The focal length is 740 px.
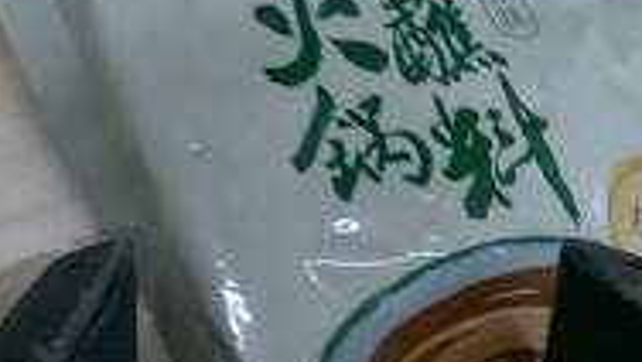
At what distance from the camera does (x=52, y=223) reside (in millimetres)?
122

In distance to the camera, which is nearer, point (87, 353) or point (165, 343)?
point (87, 353)

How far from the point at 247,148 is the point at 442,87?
35mm

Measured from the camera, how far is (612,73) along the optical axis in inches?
5.54

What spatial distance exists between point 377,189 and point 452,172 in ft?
0.042

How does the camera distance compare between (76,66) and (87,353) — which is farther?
(76,66)

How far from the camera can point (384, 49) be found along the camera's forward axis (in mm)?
128

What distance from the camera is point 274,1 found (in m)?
0.127

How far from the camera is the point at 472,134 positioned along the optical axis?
124 millimetres

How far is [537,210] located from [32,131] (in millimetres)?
86

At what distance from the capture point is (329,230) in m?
0.112

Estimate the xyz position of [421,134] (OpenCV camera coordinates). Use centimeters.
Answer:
(1.6, -0.7, 12.2)

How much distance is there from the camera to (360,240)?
11.2 centimetres

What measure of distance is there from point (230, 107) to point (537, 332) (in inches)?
2.26

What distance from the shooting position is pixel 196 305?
0.334 ft

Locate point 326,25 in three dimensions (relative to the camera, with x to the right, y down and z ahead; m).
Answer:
(0.001, -0.026, 0.127)

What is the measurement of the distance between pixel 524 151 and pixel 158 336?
0.220 feet

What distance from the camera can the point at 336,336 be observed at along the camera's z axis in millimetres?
104

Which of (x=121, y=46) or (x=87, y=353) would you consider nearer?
(x=87, y=353)

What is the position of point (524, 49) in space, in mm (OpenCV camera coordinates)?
(36, -23, 137)
